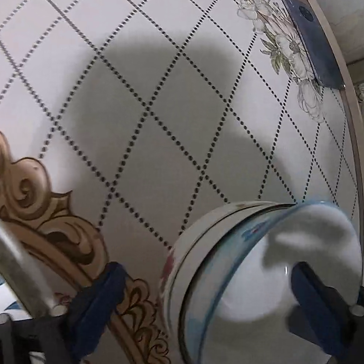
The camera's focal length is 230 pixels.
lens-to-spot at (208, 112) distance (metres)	0.18
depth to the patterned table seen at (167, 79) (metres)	0.17
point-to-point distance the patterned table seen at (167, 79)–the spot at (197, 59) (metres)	0.04
